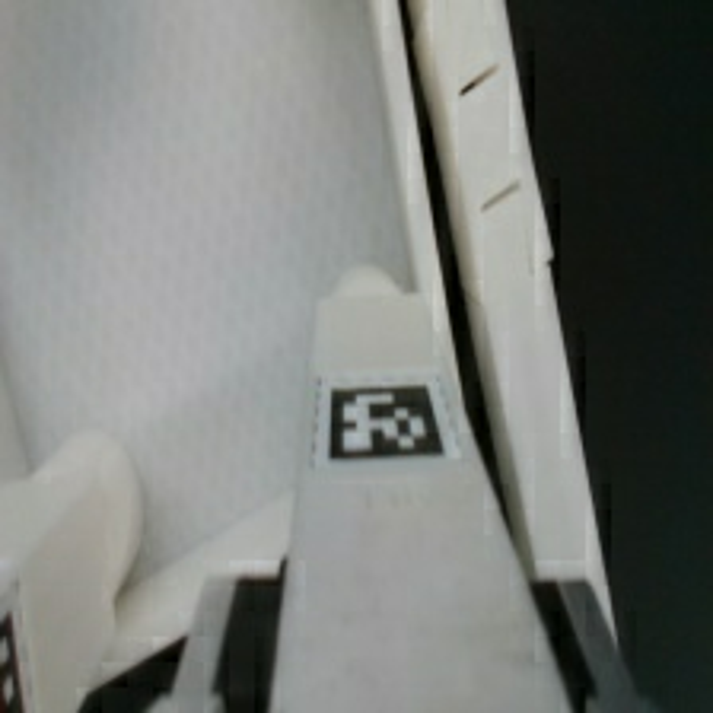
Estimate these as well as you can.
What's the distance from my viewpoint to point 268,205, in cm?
Somewhere near 17.3 centimeters.
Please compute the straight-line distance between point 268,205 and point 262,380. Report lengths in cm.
Around 3.5 centimeters.
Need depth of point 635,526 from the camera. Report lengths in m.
The depth is 0.187 meters.
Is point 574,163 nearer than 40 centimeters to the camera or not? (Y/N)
Y
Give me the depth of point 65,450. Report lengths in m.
It's 0.172 meters away.
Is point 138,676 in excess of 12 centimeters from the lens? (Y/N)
Y
